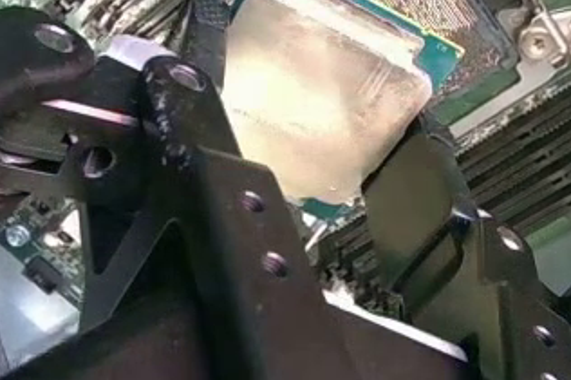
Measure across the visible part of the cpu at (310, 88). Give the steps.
Actual size ≈ 4.0 cm
Endpoints: (226, 42), (399, 136)
Apparent size = √((399 - 226)² + (136 - 42)²) = 197 px
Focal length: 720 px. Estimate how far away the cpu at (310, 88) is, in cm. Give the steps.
Distance = focal length · actual size / apparent size = 720 · 4.0 / 197 = 14.6 cm
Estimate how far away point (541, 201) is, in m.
0.23
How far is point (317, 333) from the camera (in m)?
0.07
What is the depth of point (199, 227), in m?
0.08
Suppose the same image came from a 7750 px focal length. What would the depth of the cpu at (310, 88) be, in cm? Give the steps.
Distance = focal length · actual size / apparent size = 7750 · 4.0 / 197 = 157.4 cm
